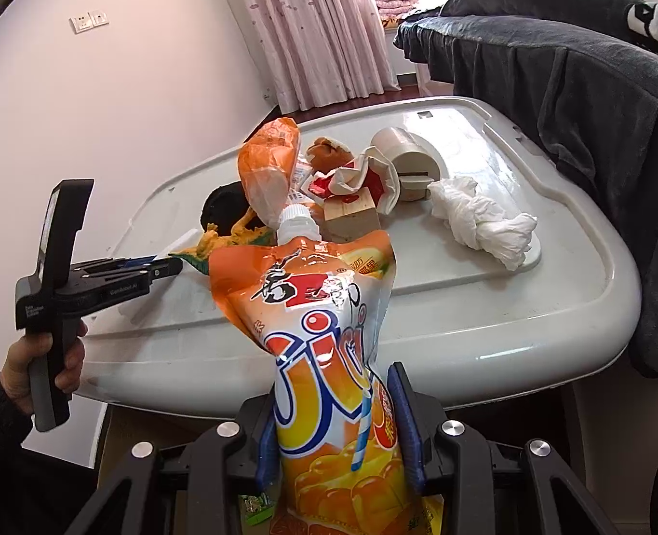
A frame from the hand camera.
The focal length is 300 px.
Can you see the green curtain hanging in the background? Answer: There is a curtain in the background, but it is pale pink rather than green.
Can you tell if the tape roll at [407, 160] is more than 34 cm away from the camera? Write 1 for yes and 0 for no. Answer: 0
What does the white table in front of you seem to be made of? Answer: It seems to be made of smooth, glossy plastic.
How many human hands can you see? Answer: I can see one hand, at the left side of the view.
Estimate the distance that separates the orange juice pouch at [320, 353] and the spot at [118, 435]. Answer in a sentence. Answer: The actual distance between the orange juice pouch at [320, 353] and the spot at [118, 435] is close to 33.7 cm.
